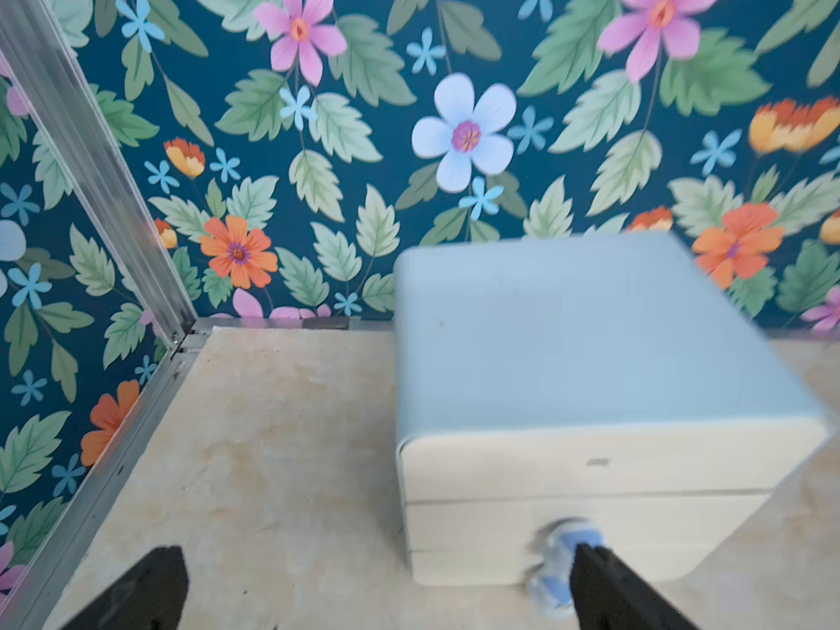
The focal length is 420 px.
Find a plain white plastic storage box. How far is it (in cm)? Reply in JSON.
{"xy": [596, 393], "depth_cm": 16.5}
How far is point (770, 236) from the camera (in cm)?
36.6
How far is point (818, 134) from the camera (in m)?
0.313
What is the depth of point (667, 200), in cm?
35.7
